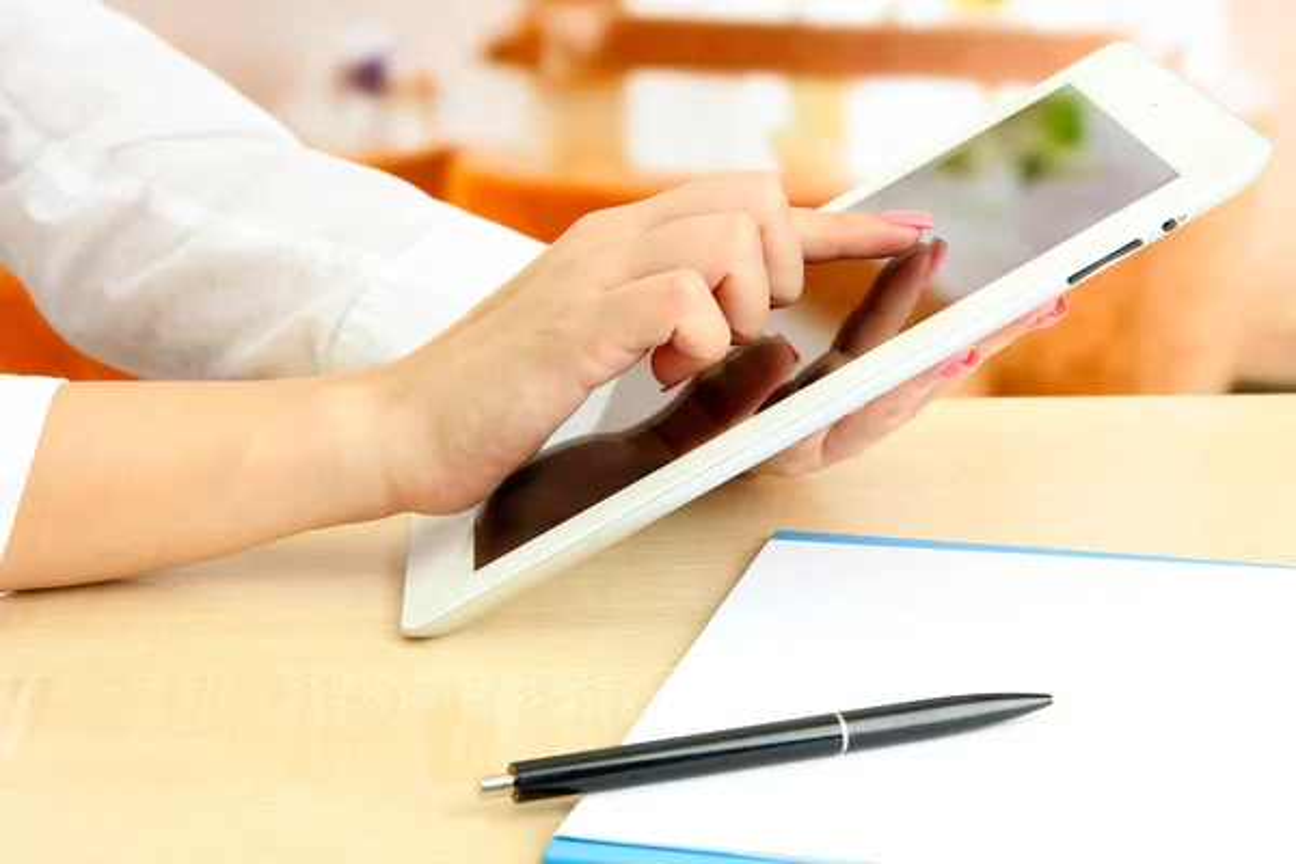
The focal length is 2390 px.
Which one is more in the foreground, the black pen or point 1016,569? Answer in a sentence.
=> The black pen is nearer the lens.
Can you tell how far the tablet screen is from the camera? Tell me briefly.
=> Looks like 60.7 centimetres.
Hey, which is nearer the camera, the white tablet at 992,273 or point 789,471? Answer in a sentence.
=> The white tablet at 992,273 is closer.
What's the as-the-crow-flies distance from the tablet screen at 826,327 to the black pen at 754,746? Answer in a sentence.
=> I'd say 14.5 centimetres.
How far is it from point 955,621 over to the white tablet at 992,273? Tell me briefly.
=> Looks like 8.3 centimetres.
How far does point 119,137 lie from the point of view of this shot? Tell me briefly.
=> Depth: 77.1 centimetres.
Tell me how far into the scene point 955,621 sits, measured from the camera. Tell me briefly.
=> Roughly 56.4 centimetres from the viewpoint.
